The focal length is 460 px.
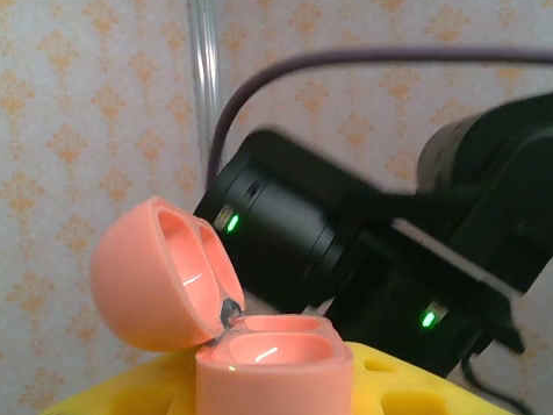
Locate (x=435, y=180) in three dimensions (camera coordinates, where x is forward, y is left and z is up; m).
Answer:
(0.192, -0.066, 0.011)

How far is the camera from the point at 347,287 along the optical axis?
199 millimetres

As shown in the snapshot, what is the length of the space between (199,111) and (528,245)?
2.339 feet

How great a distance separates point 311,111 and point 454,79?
21.8cm

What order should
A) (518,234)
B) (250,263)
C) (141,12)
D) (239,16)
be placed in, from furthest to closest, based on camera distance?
(239,16) > (141,12) > (250,263) > (518,234)

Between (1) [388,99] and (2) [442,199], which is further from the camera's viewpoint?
(1) [388,99]

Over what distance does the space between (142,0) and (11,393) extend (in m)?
0.58

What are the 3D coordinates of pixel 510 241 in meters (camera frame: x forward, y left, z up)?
(0.157, -0.080, -0.012)

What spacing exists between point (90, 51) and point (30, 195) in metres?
0.22

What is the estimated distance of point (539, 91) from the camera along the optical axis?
0.56 metres

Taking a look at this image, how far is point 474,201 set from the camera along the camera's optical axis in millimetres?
159

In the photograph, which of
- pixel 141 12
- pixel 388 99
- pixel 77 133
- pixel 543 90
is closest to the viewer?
pixel 543 90

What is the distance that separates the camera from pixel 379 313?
0.18m

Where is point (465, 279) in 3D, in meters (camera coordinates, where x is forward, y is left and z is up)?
(0.194, -0.080, -0.030)

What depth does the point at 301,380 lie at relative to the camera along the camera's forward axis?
0.170ft

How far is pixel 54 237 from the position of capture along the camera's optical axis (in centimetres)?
58.4

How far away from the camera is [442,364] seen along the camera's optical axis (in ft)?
0.58

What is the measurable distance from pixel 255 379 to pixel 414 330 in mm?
139

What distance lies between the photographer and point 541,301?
58.2 cm

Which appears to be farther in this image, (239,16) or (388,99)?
(239,16)

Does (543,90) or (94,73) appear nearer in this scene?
(543,90)

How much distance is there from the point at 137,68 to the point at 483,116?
2.089 ft

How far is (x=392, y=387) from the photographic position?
7.1cm
